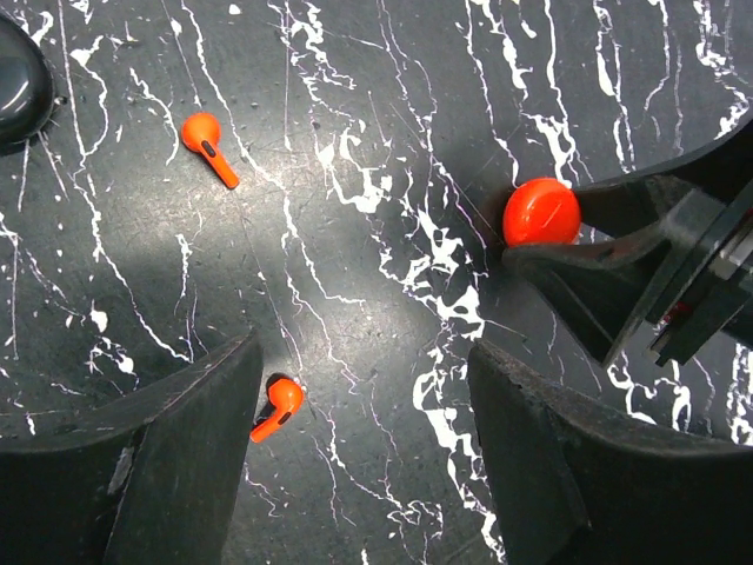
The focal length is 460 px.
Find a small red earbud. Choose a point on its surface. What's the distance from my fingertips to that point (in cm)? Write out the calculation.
Where the fingertips would meet: pixel (362, 344), depth: about 14.9 cm
Small red earbud: pixel (284, 391), depth: about 21.4 cm
Ahead = object depth - fingertip depth = 21.4 - 14.9 = 6.5 cm
Right of the fingertips: about -3.7 cm
Down from the fingertips: about 3.0 cm
Distance = sqrt(ahead^2 + right^2 + down^2) = sqrt(6.5^2 + (-3.7)^2 + 3.0^2) = 8.1 cm
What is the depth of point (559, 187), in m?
0.253
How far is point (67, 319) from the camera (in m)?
0.187
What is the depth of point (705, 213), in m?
0.149
